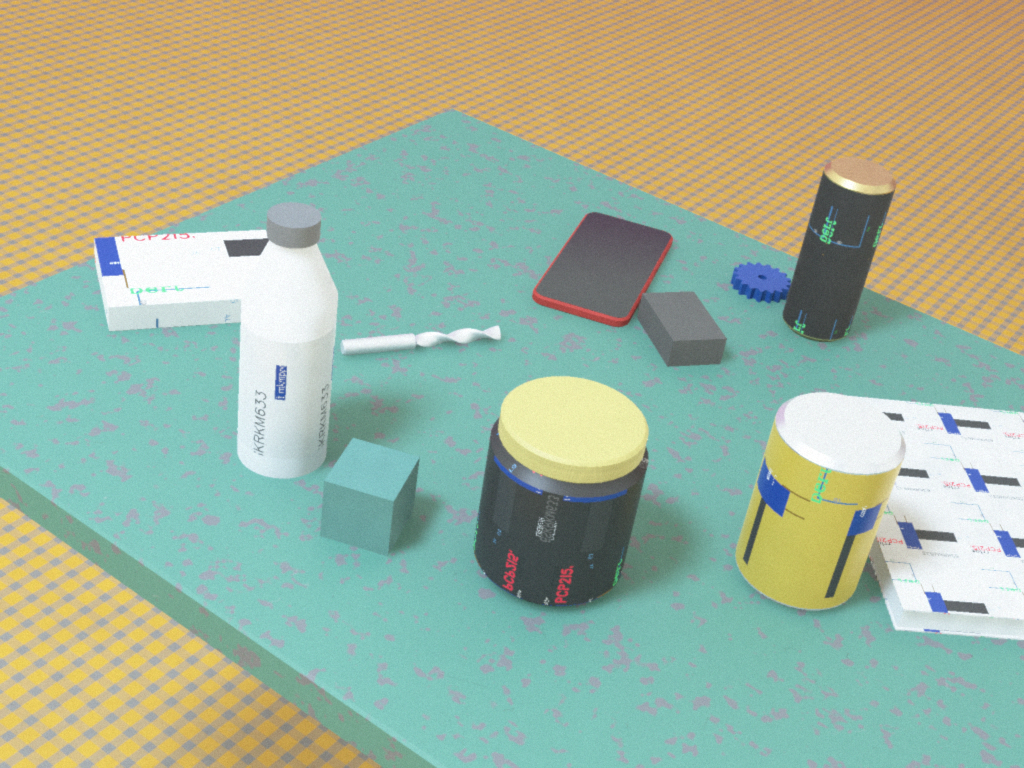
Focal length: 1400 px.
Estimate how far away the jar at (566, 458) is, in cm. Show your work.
Physical span ≈ 12.9 cm
Edges: (532, 602), (586, 379)
Apparent span = √((586 − 532)² + (602 − 379)²) = 229 px
Depth = focal length × physical span ÷ apparent span = 1400 × 12.9 ÷ 229 = 78.9 cm
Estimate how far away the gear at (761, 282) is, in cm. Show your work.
Physical span ≈ 4.6 cm
Edges: (733, 273), (788, 291)
Apparent span = √((788 − 733)² + (291 − 273)²) = 58 px
Depth = focal length × physical span ÷ apparent span = 1400 × 4.6 ÷ 58 = 111.0 cm
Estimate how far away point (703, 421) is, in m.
0.965
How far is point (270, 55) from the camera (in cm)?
295.2
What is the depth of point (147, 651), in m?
1.548
